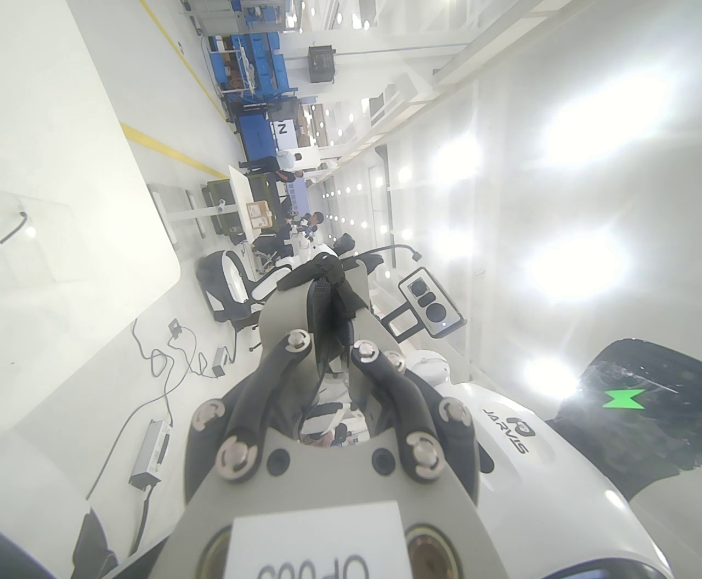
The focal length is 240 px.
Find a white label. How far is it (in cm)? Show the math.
Position in the image: (312, 539)
Edges: (229, 540), (405, 540)
Apparent size = 405 − 229 = 176 px
True size ≈ 3.7 cm
Distance from the camera = focal length × true size / apparent size = 240 × 3.7 / 176 = 5.0 cm
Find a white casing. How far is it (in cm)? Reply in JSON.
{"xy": [548, 493], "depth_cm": 29.3}
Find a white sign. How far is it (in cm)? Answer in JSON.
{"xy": [282, 129], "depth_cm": 595.5}
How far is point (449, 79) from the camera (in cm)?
431.4
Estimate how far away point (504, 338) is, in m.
4.13
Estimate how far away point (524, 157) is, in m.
3.54
